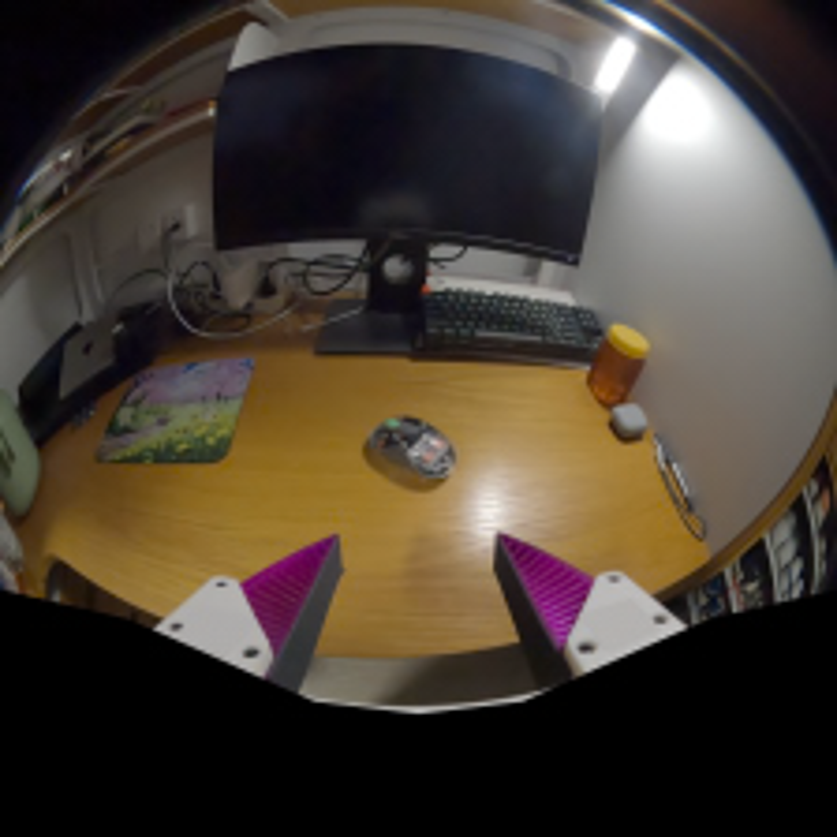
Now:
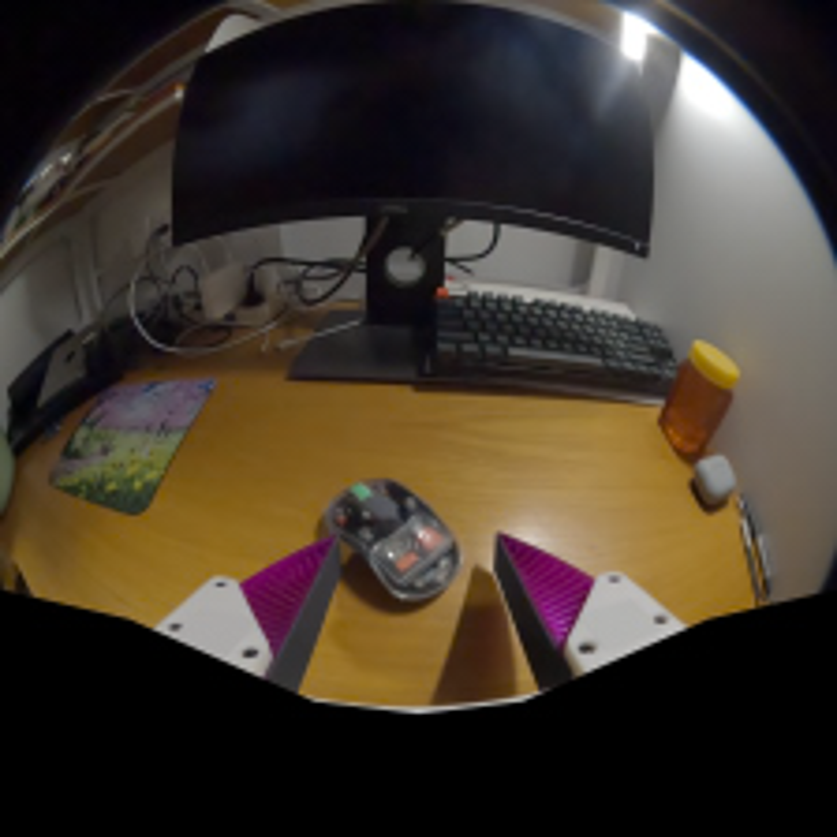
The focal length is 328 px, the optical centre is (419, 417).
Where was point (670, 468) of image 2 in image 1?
[594, 412]
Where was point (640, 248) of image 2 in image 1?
[573, 259]
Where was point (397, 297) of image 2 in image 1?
[392, 291]
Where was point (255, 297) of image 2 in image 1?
[270, 288]
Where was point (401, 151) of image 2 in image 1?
[406, 193]
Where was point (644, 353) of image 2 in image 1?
[576, 331]
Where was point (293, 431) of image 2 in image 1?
[331, 391]
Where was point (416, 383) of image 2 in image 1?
[412, 355]
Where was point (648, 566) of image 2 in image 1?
[575, 469]
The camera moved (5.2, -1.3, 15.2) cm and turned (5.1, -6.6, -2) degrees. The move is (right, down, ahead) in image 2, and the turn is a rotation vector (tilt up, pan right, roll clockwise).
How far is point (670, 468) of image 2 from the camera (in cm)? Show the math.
Same point in image 1: (594, 412)
Lens distortion: too large to triangulate
Depth by eye ≈ 26.8 cm
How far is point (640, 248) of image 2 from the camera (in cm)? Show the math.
Same point in image 1: (573, 259)
Lens distortion: too large to triangulate
Depth by eye ≈ 26.0 cm
